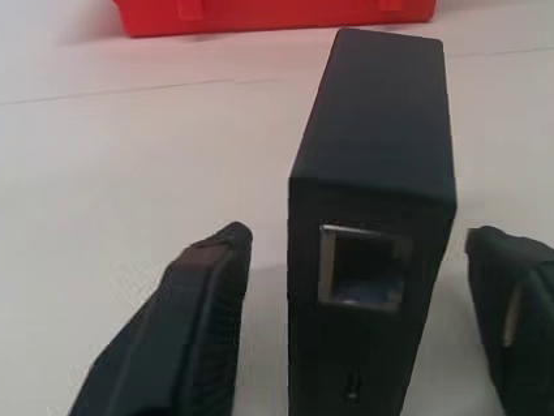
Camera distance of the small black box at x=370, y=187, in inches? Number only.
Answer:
2.7
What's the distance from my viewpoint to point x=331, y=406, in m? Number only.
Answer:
0.090
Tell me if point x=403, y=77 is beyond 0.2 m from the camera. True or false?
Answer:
false
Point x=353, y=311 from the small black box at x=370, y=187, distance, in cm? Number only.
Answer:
2.1
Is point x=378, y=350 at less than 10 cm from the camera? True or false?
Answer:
true
